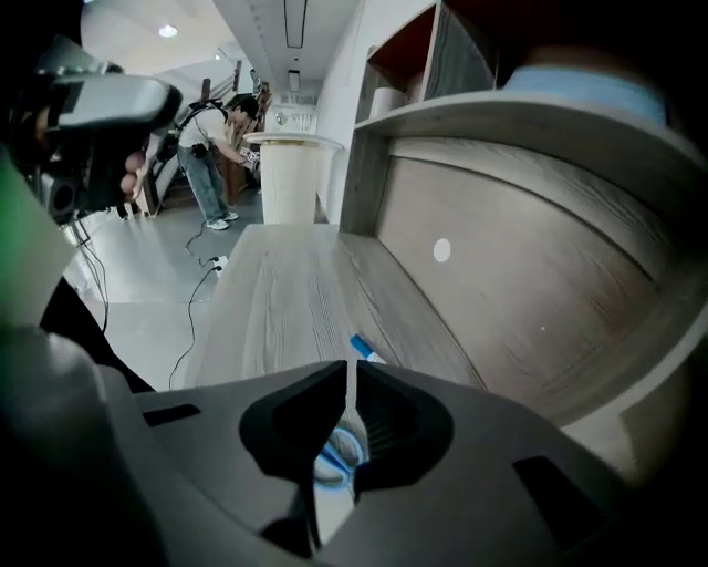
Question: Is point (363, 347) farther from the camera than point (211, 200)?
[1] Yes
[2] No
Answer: 2

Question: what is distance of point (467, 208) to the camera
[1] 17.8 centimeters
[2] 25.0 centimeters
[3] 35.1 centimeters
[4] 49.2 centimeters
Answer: 2

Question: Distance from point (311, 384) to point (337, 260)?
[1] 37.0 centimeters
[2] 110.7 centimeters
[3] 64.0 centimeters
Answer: 1

